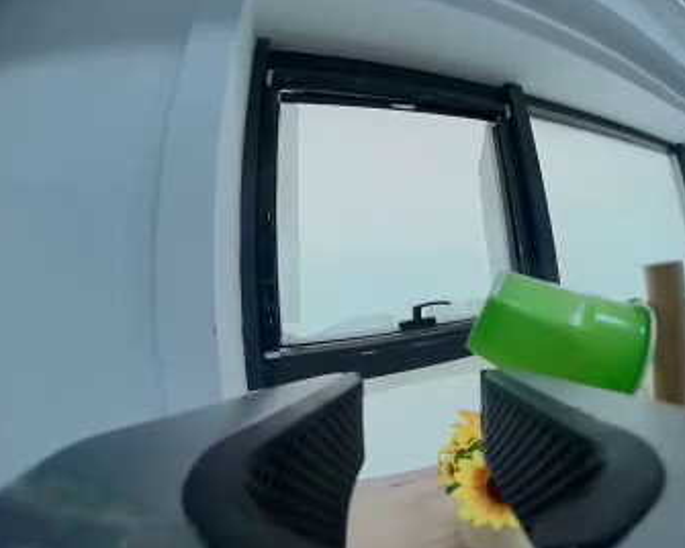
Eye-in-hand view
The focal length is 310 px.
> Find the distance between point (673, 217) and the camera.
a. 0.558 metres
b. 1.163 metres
b
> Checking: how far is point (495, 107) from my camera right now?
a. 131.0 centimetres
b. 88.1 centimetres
b
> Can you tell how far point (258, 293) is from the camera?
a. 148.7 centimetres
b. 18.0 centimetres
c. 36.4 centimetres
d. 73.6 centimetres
d
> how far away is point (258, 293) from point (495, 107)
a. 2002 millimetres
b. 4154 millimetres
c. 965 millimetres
c
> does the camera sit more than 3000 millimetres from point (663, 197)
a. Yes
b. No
b
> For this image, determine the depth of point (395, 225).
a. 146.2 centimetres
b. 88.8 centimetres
b
